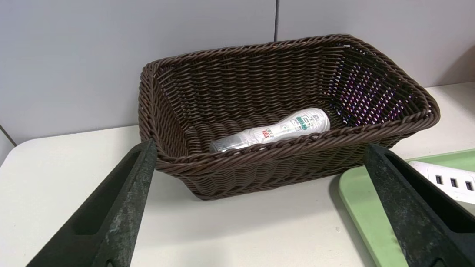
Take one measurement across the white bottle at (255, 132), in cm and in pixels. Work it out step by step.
Physical span ≈ 14.7 cm
Opposite edges: (212, 141), (328, 117)
Apparent span = sqrt((328 - 212)^2 + (141 - 117)^2) = 118 px
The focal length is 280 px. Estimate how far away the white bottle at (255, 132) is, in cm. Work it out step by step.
Distance from the camera = focal length * physical span / apparent span = 280 * 14.7 / 118 = 34.9 cm
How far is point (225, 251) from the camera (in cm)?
28.6
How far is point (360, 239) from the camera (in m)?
0.288
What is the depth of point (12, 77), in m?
0.355
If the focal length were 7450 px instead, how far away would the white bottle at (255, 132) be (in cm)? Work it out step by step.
Distance from the camera = focal length * physical span / apparent span = 7450 * 14.7 / 118 = 928.1 cm
